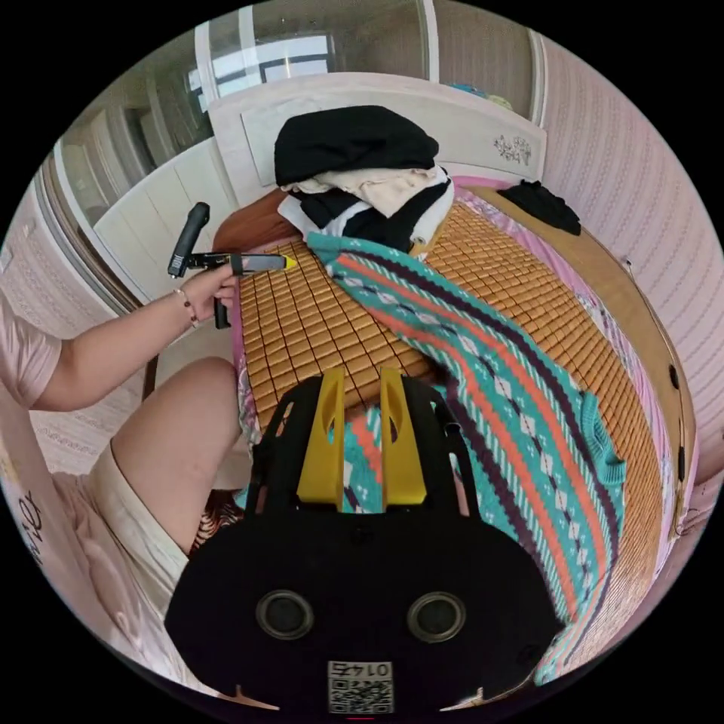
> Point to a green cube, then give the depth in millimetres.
I don't see the green cube anywhere in the frame.
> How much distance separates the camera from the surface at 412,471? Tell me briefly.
Depth: 65 millimeters.
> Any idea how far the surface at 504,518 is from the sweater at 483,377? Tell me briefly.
Around 221 millimeters, point to point.
